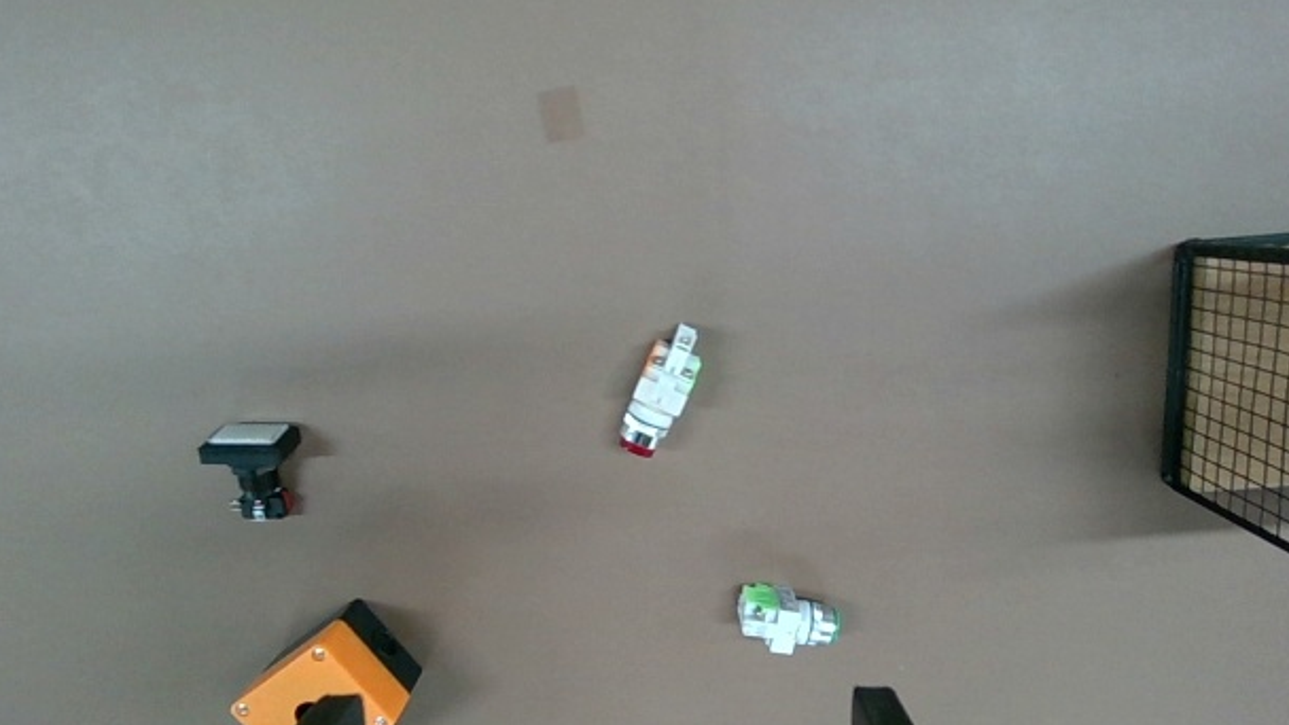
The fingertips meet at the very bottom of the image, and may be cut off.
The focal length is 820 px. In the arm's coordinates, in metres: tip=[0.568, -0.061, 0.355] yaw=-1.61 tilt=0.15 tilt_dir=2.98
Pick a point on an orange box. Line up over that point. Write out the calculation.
Orange box: at (327, 673)
Spot straight below the gripper: (657, 373)
Error right in the image ≈ -0.205 m
Error up in the image ≈ -0.175 m
Image right, in the arm's axes = (cos(yaw), sin(yaw)) = (cos(-1.61), sin(-1.61)) = (-0.039, -0.999)
Image up, in the arm's axes = (-sin(yaw), cos(yaw)) = (0.999, -0.039)
Move = error right * image right + error up * image up = -0.205 * (-0.039, -0.999) + (-0.175) * (0.999, -0.039) = (-0.167, 0.212) m
Goal = tip + move = (0.568, -0.061) + (-0.167, 0.212) = (0.401, 0.151) m
Length of the move = sqrt((-0.167)^2 + 0.212^2) = 0.270 m
Lined up before moving (within 0.02 m)? 0.270 >= 0.02, so no
